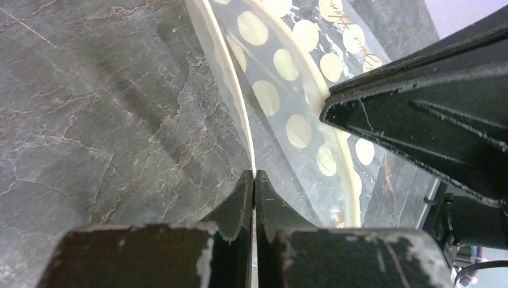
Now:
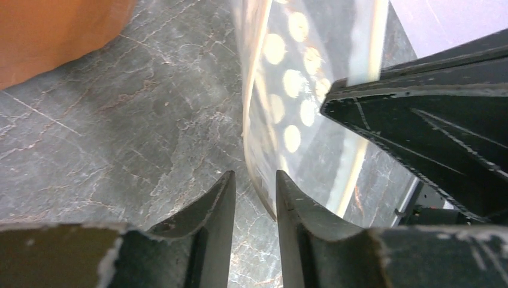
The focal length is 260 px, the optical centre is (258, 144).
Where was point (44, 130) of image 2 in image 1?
[0, 29]
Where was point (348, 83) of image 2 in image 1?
moved
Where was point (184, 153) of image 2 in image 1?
[194, 94]
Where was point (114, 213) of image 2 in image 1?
[98, 158]
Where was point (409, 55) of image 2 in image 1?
[432, 34]
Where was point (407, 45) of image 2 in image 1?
[430, 24]
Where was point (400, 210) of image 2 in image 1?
[429, 198]
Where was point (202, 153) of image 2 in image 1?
[217, 98]
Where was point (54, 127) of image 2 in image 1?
[16, 28]
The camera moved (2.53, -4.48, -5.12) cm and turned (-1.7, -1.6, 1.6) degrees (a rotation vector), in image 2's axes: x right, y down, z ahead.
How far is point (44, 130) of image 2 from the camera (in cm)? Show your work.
Same point in image 1: (0, 29)
Lens distortion: small
Without the rotation = (0, 29) rotated by (1.7, 1.6, -1.6) degrees = (8, 30)
Disparity in y = 30 − 130 = -100 px
Pixels from centre = 30 − 144 = -114 px
Depth = (focal length × move down − pixels from centre × move ahead) / disparity = (260 × (-4.48) − (-114) × (-5.12)) / (-100) = (-1164.8 − 583.68) / (-100) = -1748.48 / (-100) = 17.5 cm
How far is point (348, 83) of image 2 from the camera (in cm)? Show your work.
Same point in image 1: it moved, so can't triangulate
Depth ≈ 11.4 cm
